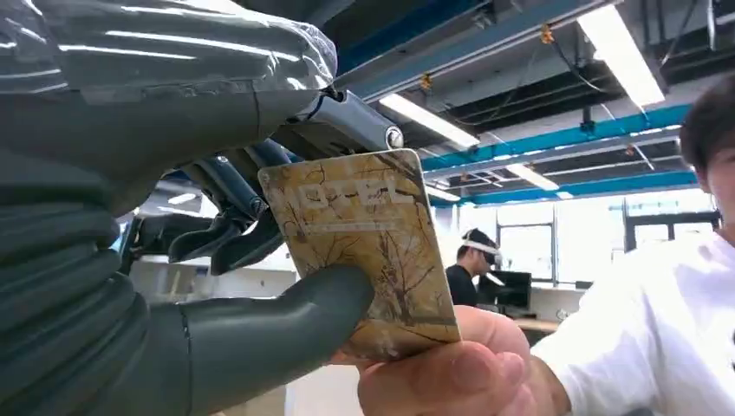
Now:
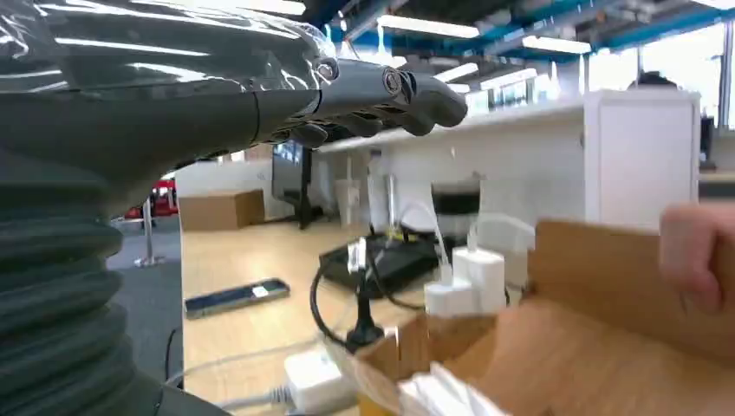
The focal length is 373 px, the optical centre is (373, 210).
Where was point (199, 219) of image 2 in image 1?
out of view
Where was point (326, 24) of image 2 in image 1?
hidden
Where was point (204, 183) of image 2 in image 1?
out of view
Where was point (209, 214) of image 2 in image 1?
out of view
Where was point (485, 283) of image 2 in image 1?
out of view
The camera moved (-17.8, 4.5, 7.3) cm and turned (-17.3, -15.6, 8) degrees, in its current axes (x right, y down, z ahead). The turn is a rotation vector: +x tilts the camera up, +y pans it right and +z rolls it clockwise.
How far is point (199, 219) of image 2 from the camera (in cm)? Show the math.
In image 1: out of view, so can't triangulate
Depth ≈ 123.7 cm
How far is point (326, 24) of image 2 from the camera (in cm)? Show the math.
In image 1: hidden, so can't triangulate
Depth ≈ 425.8 cm
